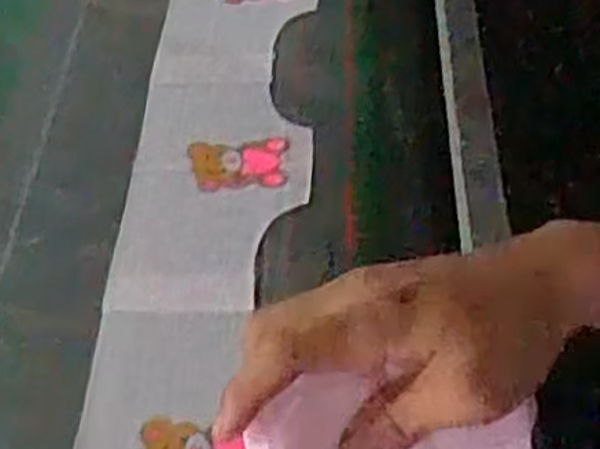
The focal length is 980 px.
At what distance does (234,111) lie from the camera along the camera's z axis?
856 mm

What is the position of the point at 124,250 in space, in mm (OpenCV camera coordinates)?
(-137, 20, 753)

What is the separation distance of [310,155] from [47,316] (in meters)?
0.256

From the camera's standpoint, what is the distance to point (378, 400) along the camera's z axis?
39.9 cm

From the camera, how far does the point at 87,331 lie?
0.724 metres

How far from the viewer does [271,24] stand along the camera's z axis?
939 mm

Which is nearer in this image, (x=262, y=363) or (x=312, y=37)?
(x=262, y=363)

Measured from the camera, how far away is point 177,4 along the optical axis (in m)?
0.959

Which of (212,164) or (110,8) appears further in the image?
(110,8)

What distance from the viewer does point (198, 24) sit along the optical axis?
0.921 meters

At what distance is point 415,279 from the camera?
0.407 metres

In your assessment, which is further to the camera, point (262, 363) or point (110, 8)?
point (110, 8)

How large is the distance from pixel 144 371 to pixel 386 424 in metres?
0.328

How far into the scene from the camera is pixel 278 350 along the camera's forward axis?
15.11 inches

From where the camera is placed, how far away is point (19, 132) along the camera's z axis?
88.0 centimetres

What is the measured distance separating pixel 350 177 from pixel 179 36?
0.230m

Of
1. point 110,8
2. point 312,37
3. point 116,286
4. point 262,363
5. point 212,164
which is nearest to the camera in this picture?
point 262,363

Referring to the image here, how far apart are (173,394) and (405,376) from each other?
32.0 cm

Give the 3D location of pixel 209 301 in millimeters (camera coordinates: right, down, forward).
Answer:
(-69, 58, 738)

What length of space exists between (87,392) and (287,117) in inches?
11.61

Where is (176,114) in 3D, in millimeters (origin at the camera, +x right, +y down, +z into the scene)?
(-109, -97, 853)

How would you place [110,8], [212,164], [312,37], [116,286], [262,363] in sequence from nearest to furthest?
[262,363] → [116,286] → [212,164] → [312,37] → [110,8]

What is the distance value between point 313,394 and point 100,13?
0.709 metres
